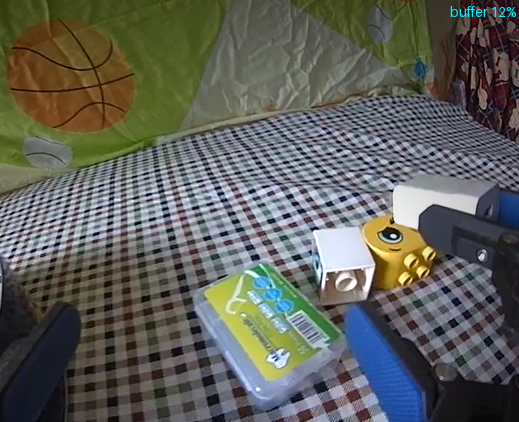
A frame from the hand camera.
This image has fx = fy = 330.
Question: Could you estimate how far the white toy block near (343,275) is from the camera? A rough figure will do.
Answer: About 18 cm.

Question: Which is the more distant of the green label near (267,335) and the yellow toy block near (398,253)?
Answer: The yellow toy block.

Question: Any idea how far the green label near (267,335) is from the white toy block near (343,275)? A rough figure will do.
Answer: About 6 cm.

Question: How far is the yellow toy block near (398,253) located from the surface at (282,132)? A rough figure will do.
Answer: About 28 cm.

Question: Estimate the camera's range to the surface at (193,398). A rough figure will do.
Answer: About 15 cm.

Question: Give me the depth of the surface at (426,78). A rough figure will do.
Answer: About 53 cm.

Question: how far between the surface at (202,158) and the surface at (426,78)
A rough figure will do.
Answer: About 46 cm.

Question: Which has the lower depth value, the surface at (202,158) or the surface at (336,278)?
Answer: The surface at (336,278).

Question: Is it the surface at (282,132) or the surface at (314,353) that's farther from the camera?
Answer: The surface at (282,132).

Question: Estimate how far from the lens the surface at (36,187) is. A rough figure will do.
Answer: About 37 cm.

